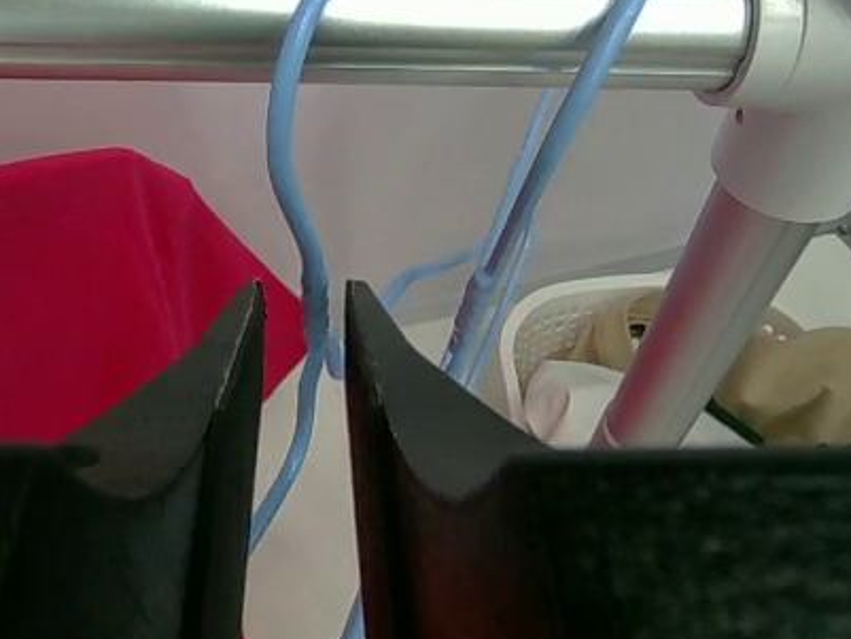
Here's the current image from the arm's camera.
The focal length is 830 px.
From the jaws, how far left or right is the rail seen at <49, 15>?
A: left by 3.7cm
B: right by 3.7cm
Answer: A: left by 3.7cm
3.8cm forward along the gripper axis — would that still leave it short of the rail seen at <49, 15>?
A: Yes
B: No
Answer: B: No
